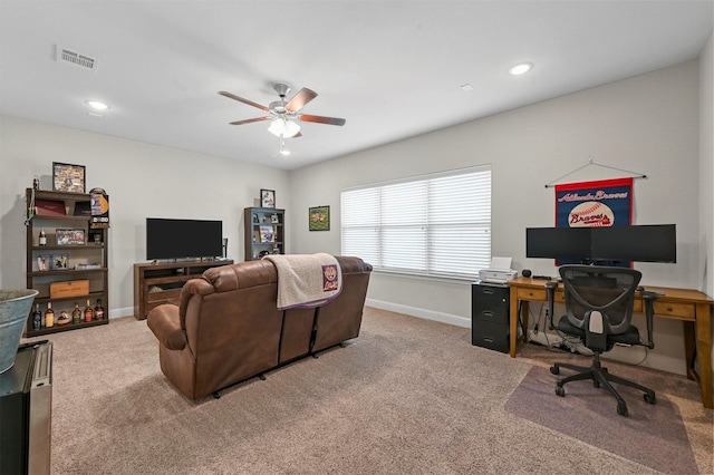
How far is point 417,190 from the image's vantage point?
4555mm

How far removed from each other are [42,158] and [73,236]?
106cm

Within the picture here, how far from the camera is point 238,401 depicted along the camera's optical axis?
2.21m

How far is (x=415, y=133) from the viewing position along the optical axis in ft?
14.4

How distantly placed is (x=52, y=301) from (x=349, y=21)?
491 cm

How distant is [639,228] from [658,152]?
74 centimetres

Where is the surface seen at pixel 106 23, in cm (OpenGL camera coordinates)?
(-175, 150, -212)

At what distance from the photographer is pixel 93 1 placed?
1922 millimetres

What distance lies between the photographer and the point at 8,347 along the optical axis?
0.83 metres

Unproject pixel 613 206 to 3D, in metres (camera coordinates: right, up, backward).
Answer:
(2.46, 0.29, -2.91)

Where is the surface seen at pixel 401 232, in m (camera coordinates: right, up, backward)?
(0.70, 0.08, -4.80)

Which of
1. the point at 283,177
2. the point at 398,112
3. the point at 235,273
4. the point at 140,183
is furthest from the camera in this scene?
the point at 283,177

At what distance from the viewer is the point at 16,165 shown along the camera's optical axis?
3750mm

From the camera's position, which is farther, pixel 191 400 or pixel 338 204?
pixel 338 204

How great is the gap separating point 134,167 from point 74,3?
10.3ft

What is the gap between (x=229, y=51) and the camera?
243 cm

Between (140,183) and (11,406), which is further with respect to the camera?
(140,183)

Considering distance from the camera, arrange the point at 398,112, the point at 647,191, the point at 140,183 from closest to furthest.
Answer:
the point at 647,191, the point at 398,112, the point at 140,183

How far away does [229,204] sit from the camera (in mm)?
5703

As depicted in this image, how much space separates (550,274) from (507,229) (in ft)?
2.23

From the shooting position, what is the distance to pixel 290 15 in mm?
2043

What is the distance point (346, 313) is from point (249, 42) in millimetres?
2533
